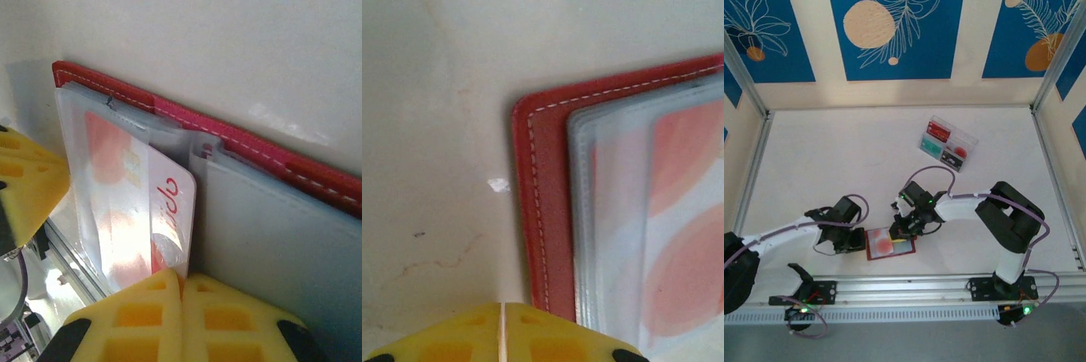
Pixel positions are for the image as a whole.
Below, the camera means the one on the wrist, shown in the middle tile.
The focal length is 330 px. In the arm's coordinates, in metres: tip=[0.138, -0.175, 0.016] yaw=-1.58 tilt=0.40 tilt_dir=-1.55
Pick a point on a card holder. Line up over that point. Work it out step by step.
Card holder: at (543, 207)
Where the gripper would land: (498, 310)
Error right in the image: about 0.012 m
Error up in the image: about 0.033 m
Image right, in the arm's axes = (cos(yaw), sin(yaw)) = (cos(-1.58), sin(-1.58)) = (-0.009, -1.000)
Image up, in the arm's axes = (-sin(yaw), cos(yaw)) = (1.000, -0.009)
Move = error right * image right + error up * image up = 0.012 * (-0.009, -1.000) + 0.033 * (1.000, -0.009) = (0.033, -0.012) m
Goal = tip + move = (0.138, -0.175) + (0.033, -0.012) = (0.171, -0.187) m
Length of the move = sqrt(0.033^2 + (-0.012)^2) = 0.035 m
Lined up before the move (within 0.02 m)? 0.035 >= 0.02, so no
